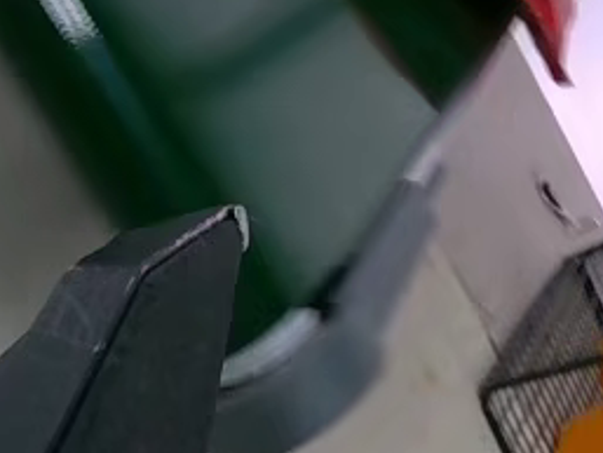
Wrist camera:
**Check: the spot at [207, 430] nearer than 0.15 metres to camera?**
Yes.

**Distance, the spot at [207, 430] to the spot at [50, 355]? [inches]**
1.0

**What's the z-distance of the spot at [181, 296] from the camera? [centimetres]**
8.9

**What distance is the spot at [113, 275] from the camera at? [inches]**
3.2

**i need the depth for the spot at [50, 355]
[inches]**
2.9

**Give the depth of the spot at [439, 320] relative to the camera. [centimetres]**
39.7

